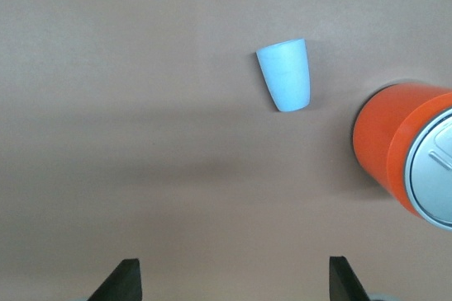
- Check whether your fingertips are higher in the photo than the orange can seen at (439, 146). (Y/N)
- N
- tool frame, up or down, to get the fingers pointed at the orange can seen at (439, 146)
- up
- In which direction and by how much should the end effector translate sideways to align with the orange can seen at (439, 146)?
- 22.6 cm right
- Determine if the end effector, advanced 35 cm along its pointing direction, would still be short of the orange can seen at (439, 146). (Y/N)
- N
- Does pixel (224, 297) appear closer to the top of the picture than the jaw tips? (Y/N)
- N
